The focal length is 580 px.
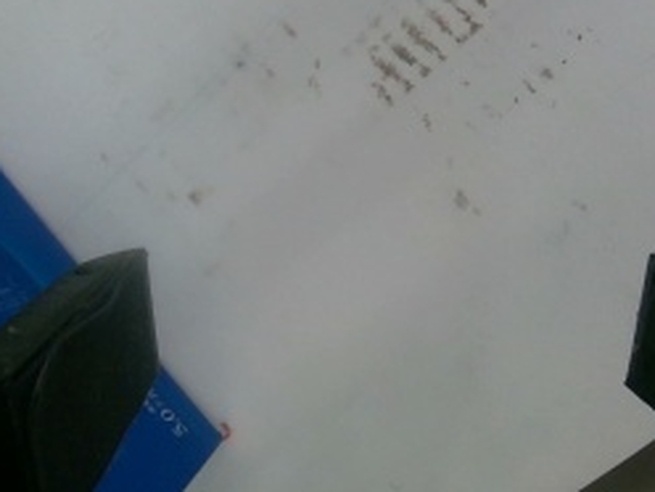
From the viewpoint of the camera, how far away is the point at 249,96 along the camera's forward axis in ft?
1.01

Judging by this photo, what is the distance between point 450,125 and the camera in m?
0.29

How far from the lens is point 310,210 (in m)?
0.31

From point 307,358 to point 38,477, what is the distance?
0.26m

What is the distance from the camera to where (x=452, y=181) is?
29.7 centimetres

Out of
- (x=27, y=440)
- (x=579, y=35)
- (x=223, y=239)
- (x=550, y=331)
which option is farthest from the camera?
(x=223, y=239)

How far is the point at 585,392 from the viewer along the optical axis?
30.1 cm

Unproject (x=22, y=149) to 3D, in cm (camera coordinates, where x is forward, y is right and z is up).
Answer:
(33.1, -17.6, 5.6)

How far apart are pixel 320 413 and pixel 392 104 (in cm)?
17.5

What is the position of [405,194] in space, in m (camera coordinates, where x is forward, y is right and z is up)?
(0.301, 0.041, 0.027)

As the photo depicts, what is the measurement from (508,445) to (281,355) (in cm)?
13.3

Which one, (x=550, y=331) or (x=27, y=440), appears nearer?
(x=27, y=440)

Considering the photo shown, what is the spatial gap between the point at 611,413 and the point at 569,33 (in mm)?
197

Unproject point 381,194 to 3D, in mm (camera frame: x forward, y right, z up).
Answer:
(303, 29, 27)

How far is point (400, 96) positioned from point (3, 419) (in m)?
0.26

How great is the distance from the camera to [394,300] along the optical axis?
31.0 cm

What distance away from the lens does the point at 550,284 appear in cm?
29.6

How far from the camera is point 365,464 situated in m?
0.33

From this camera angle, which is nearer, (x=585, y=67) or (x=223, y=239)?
(x=585, y=67)

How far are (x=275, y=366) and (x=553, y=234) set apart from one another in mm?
166

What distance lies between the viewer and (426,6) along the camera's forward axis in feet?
0.94

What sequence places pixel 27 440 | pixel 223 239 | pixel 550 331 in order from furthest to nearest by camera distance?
pixel 223 239
pixel 550 331
pixel 27 440
